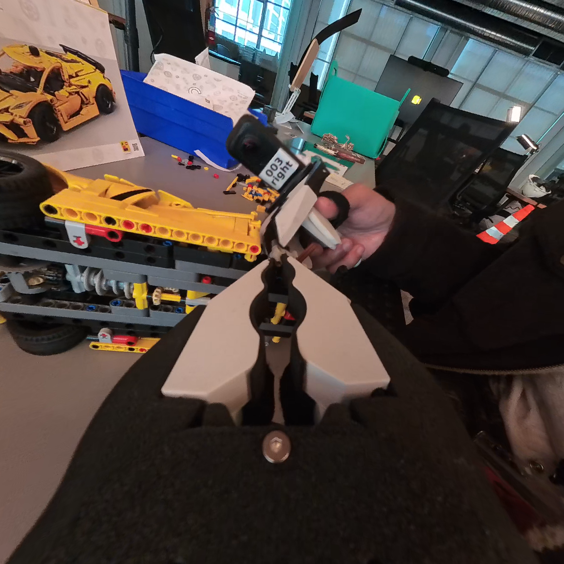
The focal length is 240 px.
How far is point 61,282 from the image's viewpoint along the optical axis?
0.14 m

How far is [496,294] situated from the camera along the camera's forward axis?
0.866 ft

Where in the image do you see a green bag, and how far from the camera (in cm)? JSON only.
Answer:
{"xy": [351, 119], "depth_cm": 121.1}

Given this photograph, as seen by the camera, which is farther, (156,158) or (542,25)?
(542,25)

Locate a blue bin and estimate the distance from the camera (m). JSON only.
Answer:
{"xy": [177, 119], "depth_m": 0.501}

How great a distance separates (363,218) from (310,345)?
22.3 centimetres

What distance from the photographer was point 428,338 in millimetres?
315

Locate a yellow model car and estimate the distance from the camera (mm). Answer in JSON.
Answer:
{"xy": [128, 244], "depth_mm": 125}

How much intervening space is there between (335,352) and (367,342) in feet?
0.04

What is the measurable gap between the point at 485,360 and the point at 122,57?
17.215 feet

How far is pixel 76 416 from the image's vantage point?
15.0cm

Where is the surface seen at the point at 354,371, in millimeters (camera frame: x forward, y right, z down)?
(70, 21, 26)

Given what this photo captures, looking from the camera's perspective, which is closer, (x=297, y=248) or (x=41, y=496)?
(x=41, y=496)

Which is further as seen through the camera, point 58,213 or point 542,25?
point 542,25

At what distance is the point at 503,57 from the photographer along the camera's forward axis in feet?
16.08

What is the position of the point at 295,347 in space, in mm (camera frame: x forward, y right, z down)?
(81, 5, 22)

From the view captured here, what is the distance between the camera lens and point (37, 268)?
5.17 inches

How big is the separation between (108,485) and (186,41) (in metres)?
1.75

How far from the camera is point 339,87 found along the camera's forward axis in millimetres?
1165

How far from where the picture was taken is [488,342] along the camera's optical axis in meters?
0.26
